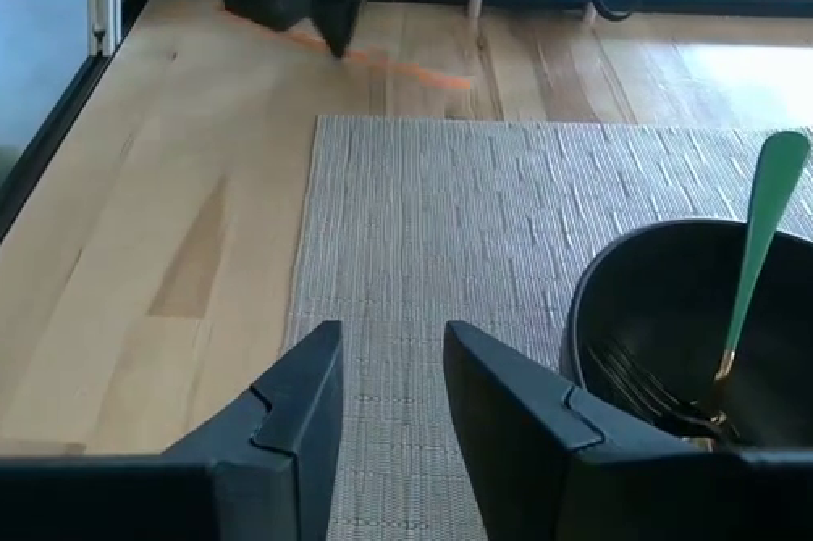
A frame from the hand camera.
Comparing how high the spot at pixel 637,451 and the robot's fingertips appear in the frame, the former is lower.
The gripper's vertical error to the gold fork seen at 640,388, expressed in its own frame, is 83 mm down.
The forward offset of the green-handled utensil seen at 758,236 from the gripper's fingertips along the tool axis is 112 mm.
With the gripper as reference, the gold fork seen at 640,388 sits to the right.
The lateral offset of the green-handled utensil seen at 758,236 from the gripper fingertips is 161 mm right.
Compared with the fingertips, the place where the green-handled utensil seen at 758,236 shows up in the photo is higher.
